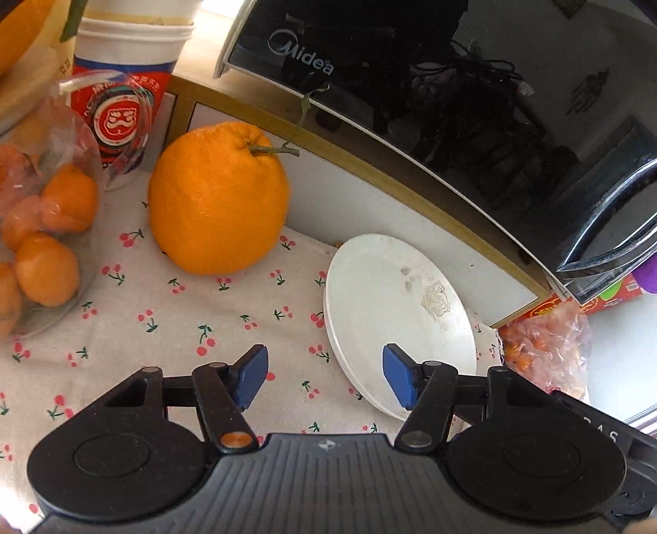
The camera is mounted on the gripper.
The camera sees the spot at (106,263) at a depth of 17 cm.
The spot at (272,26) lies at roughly 14 cm from the camera.
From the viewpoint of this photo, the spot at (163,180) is 17 cm away.
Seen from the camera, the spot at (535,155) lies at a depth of 20 cm.
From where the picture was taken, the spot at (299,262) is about 26 cm away.
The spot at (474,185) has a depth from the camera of 23 cm.
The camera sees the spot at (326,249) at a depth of 29 cm.
